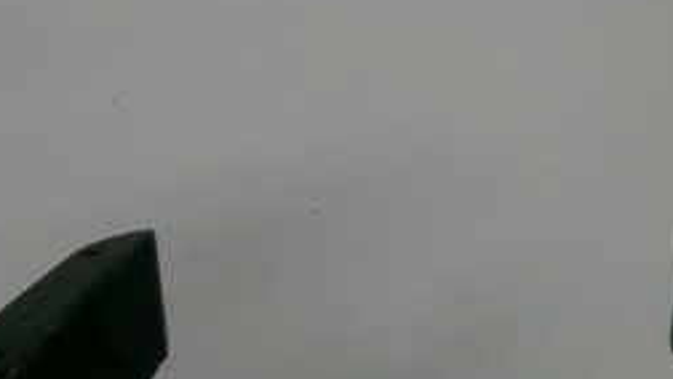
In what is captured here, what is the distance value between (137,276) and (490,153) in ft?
0.475

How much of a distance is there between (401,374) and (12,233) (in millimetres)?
120

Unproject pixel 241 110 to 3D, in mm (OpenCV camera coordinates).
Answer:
(-34, -28, 212)

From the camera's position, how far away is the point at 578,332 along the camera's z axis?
0.512 ft

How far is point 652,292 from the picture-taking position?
0.542ft

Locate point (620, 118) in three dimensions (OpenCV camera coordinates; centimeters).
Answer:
(10.8, -2.7, 21.8)

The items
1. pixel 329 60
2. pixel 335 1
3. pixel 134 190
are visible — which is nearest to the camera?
pixel 134 190

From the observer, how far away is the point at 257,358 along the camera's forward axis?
148 millimetres

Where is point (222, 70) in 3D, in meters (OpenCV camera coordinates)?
(-0.044, -0.046, 0.228)

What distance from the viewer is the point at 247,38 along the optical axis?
243 millimetres

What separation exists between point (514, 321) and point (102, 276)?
0.380 feet

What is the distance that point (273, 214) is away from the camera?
180mm

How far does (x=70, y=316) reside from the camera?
0.070 m

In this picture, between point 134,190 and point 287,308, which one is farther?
point 134,190

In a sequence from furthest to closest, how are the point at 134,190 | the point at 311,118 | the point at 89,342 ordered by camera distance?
the point at 311,118
the point at 134,190
the point at 89,342

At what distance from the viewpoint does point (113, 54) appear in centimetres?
23.2

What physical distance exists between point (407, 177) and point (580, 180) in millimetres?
60

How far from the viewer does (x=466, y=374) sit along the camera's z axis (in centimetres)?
14.6

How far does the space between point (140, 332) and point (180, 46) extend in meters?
0.172

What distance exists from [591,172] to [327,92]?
0.100 meters

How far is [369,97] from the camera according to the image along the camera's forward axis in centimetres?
22.1

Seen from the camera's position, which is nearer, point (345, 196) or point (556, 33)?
point (345, 196)

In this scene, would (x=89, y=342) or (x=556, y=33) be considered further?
(x=556, y=33)
